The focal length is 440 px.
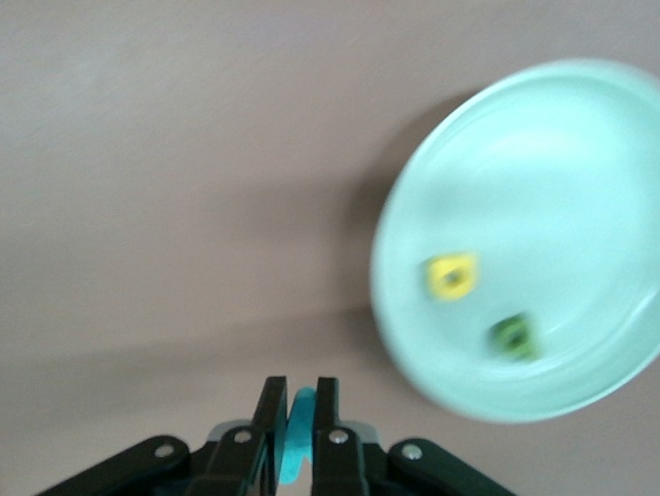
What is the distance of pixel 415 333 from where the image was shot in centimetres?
25.0

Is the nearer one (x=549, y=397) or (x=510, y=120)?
(x=510, y=120)

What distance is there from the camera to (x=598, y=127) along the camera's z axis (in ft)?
0.78

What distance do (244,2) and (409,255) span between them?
15.2 centimetres

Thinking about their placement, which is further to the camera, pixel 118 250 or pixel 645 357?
pixel 645 357

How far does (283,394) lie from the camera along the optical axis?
5.79 inches

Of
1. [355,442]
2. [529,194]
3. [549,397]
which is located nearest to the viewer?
[355,442]

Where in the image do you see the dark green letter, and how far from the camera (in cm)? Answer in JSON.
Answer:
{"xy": [513, 335], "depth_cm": 27.0}

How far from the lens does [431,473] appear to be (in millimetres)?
102

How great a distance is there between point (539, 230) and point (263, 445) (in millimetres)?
206

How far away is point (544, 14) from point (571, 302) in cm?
16.6

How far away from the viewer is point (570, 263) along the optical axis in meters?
0.26

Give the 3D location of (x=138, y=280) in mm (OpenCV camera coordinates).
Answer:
(-103, 17, 238)

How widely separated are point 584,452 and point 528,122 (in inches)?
9.17

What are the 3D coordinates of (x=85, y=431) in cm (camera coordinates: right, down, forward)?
(-14.1, 10.6, 25.5)

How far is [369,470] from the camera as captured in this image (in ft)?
0.36

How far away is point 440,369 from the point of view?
0.848ft

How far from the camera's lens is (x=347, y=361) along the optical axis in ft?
0.87
